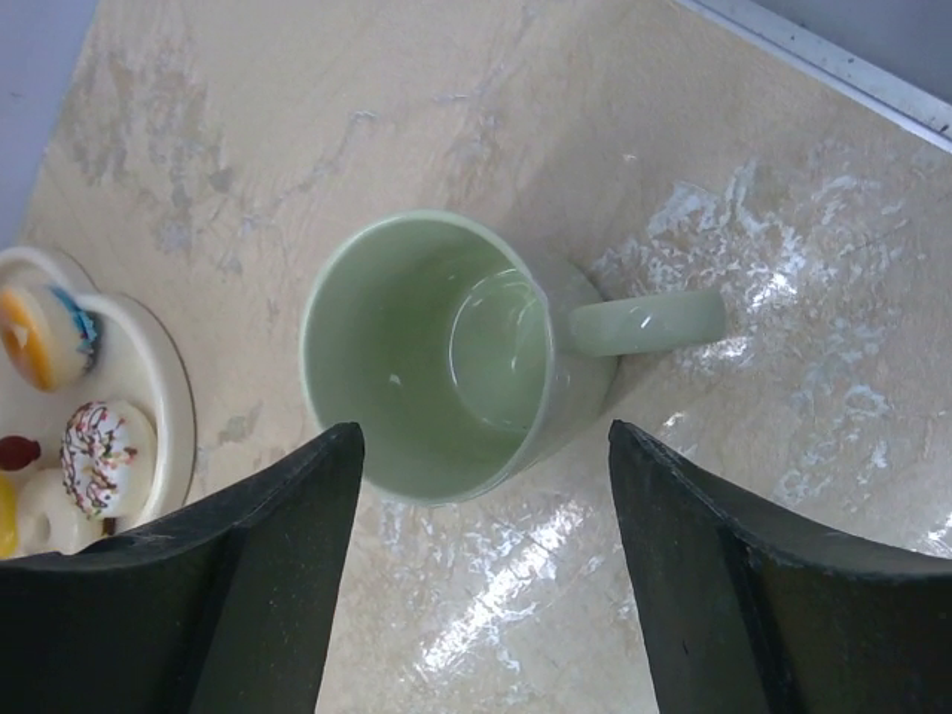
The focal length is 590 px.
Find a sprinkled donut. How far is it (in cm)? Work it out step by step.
Pixel: (107, 452)
Opposite edges: (108, 402), (108, 516)
Apparent span = 516 − 402 = 114 px
Real span ≈ 6.6 cm
Depth = focal length × real span / apparent span = 590 × 6.6 / 114 = 34.2 cm
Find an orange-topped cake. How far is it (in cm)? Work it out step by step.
Pixel: (48, 333)
Opposite edges: (48, 286), (48, 390)
Apparent span = 390 − 286 = 104 px
Real span ≈ 6.3 cm
Depth = focal length × real span / apparent span = 590 × 6.3 / 104 = 35.7 cm
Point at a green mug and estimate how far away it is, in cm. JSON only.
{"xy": [470, 348], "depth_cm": 25.8}
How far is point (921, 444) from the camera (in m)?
0.188
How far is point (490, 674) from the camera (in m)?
0.264
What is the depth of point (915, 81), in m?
0.191
